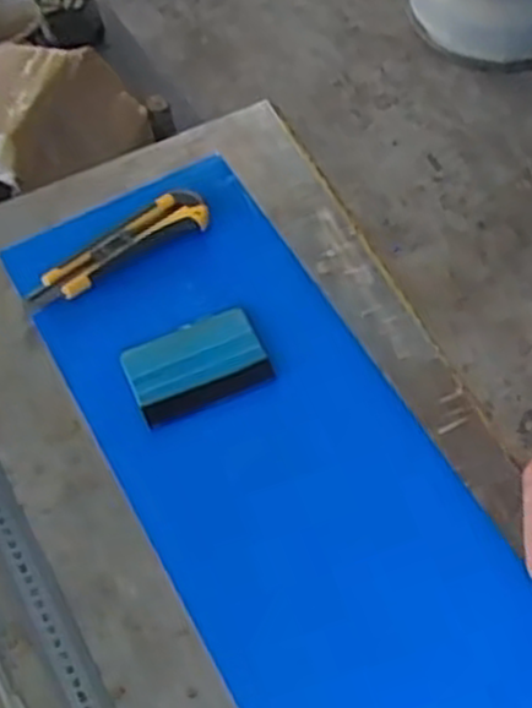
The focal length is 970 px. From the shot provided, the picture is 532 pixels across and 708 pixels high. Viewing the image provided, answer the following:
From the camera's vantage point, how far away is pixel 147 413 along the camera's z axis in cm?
69.1

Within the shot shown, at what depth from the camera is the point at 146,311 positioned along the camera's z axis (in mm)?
741

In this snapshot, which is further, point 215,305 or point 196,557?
point 215,305

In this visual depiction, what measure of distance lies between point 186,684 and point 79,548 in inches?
4.73

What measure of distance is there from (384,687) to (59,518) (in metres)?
0.248

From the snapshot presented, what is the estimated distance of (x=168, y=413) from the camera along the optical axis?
0.691 meters

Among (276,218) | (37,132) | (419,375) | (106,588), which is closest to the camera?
(106,588)

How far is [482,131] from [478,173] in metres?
0.115

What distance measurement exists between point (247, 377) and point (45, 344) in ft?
0.499

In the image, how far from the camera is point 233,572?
0.646 meters

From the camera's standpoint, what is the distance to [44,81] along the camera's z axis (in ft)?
3.208

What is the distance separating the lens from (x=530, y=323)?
1.587 m

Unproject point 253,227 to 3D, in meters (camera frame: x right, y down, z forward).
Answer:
(-0.009, -0.099, 0.782)

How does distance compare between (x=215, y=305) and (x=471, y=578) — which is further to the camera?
(x=215, y=305)

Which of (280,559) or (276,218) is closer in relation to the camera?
(280,559)

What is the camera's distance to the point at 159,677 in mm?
588

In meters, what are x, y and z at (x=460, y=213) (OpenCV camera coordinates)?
(0.348, -0.248, 1.741)

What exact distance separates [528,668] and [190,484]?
265 millimetres

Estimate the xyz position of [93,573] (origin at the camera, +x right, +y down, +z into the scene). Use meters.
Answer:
(-0.112, 0.144, 0.631)

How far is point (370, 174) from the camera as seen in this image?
5.940 ft

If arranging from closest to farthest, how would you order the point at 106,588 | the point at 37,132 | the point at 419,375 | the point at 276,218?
the point at 106,588 < the point at 419,375 < the point at 276,218 < the point at 37,132

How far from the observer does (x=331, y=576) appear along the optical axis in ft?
2.139

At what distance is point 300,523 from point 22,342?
0.869ft
